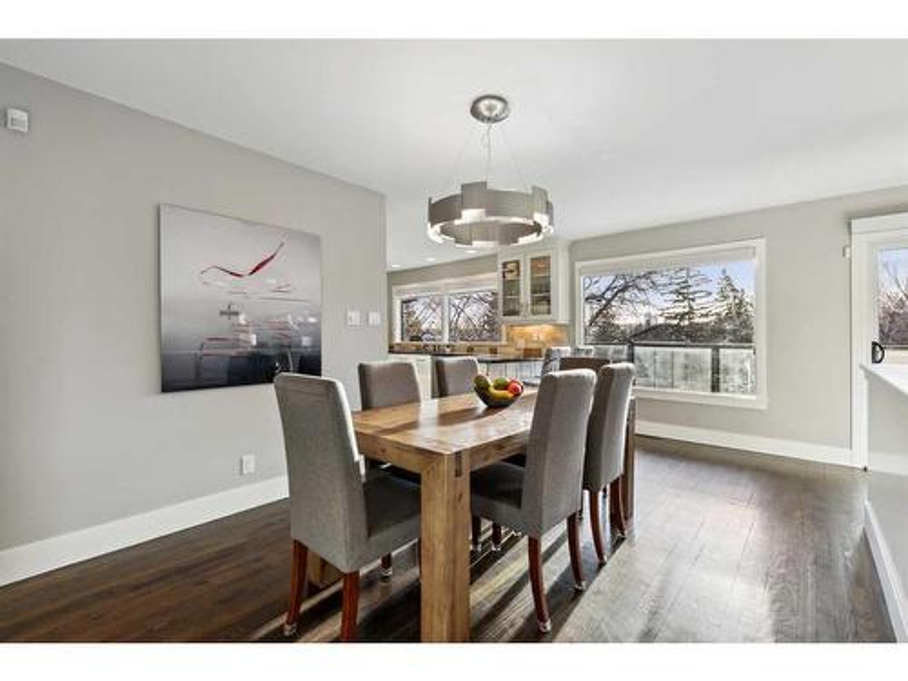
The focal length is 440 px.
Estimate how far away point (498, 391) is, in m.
2.393
